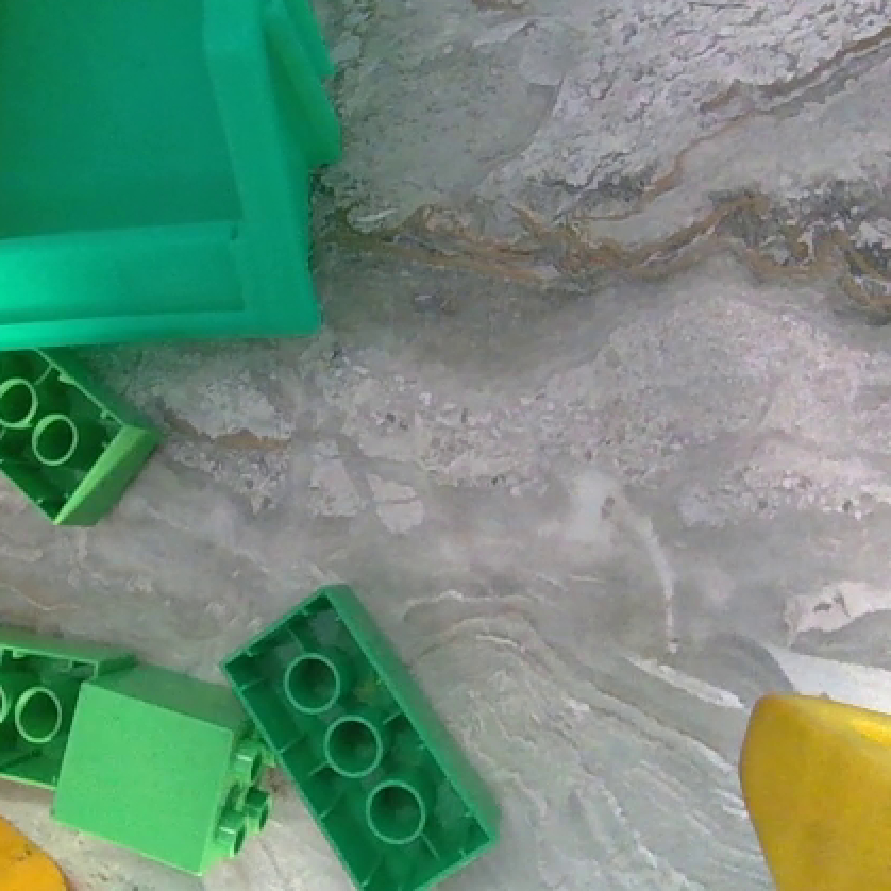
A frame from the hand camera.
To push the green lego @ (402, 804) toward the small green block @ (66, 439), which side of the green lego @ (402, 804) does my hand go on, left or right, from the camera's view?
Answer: right
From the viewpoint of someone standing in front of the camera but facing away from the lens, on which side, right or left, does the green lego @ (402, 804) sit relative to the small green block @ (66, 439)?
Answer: right
